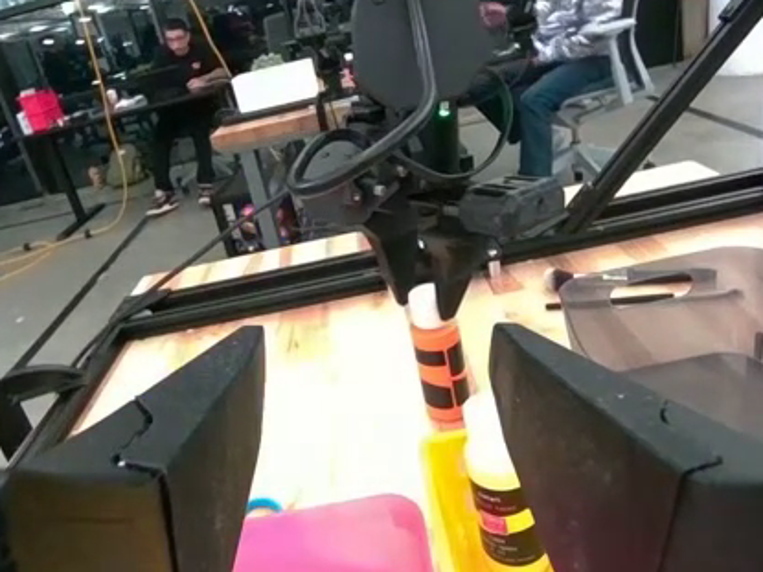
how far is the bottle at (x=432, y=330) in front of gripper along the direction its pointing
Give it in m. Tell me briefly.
The approach depth from the fingertips to the bottle at (x=432, y=330) is about 0.269 metres.
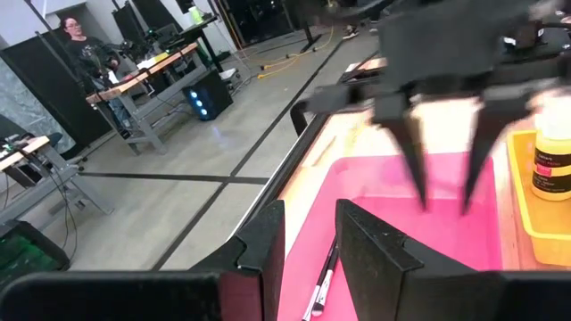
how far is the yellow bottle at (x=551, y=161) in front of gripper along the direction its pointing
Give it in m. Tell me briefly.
The approach depth from the fingertips to the yellow bottle at (x=551, y=161) is about 0.171 metres.
